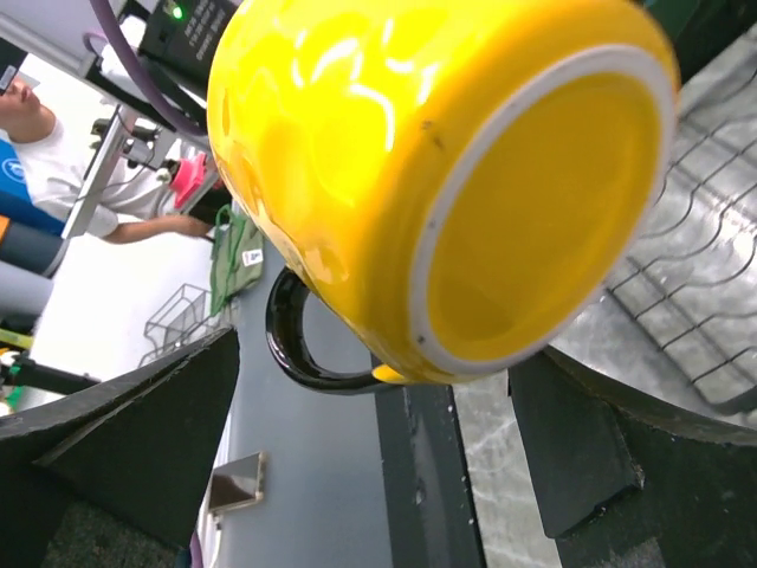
[request] Lateral offset direction of the yellow mug near (451,162) relative to the TCP: left or right?
[reply] right
